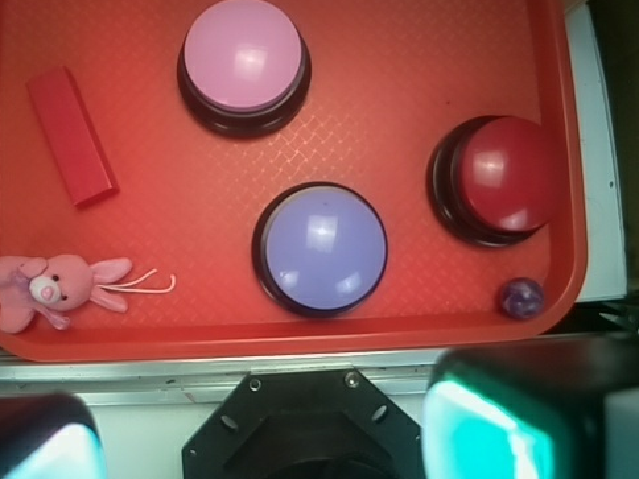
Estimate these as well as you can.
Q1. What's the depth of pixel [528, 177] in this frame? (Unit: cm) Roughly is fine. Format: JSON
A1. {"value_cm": 28}

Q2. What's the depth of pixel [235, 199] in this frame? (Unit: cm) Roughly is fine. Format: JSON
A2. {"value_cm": 29}

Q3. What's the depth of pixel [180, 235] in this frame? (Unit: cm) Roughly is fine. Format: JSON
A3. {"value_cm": 28}

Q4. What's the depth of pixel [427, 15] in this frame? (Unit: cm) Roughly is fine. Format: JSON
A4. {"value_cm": 32}

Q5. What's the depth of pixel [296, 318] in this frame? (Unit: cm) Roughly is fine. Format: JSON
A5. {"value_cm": 29}

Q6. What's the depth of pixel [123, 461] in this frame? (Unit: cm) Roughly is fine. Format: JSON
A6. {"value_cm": 26}

